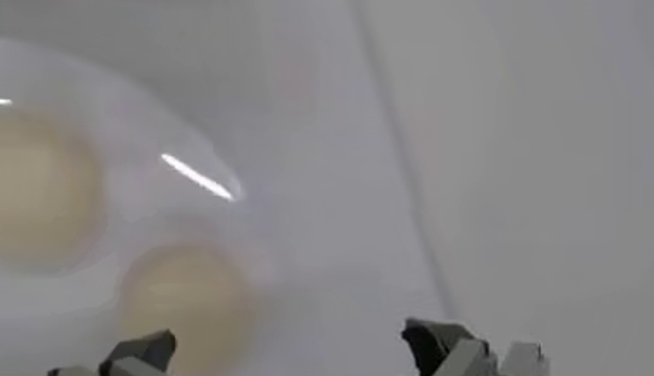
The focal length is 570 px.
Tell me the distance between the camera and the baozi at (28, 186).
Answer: About 0.304 m.
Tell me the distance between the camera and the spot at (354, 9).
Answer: About 0.600 m.
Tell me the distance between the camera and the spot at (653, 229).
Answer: About 0.423 m.
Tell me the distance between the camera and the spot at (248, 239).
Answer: About 0.400 m.
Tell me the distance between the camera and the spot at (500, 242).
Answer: About 0.507 m.
